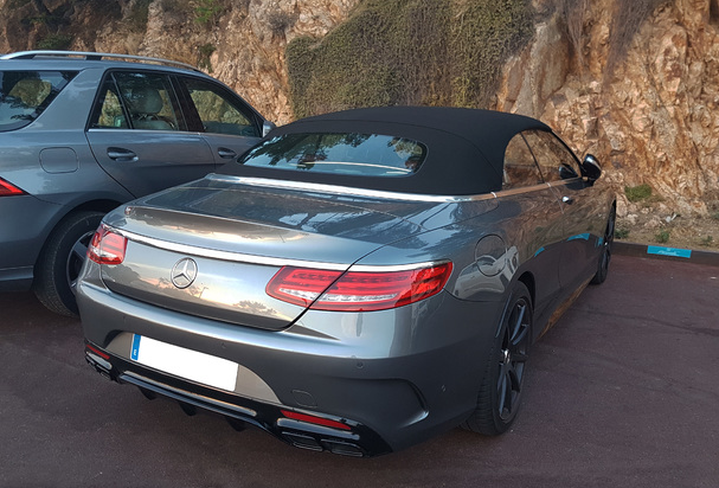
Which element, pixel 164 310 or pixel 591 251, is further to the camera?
pixel 591 251

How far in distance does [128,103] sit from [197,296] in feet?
9.86

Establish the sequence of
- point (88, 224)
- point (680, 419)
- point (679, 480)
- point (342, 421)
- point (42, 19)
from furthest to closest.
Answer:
point (42, 19) → point (88, 224) → point (680, 419) → point (679, 480) → point (342, 421)

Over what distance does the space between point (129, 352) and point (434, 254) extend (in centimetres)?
131

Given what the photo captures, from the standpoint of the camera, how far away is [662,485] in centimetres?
281

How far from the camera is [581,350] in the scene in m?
4.41

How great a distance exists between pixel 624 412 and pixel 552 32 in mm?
7790

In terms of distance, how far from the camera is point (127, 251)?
274 cm

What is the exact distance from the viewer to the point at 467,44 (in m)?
10.7

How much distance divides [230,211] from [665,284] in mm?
4791

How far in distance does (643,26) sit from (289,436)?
29.5ft

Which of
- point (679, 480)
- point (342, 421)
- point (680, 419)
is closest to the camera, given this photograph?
point (342, 421)

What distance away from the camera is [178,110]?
17.8 feet

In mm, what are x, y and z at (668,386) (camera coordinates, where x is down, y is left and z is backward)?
(841, -1821, -3868)

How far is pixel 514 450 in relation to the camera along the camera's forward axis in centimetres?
307

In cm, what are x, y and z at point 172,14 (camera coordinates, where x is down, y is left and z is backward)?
(-585, 478, -1671)

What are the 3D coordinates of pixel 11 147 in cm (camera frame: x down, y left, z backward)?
(-59, 213, -400)

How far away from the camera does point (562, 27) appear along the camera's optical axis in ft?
32.8

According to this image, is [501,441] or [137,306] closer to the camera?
[137,306]

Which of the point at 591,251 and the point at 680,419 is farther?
the point at 591,251

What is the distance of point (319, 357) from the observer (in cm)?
230

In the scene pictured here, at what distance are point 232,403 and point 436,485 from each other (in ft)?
3.13

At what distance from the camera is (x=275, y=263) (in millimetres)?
2392
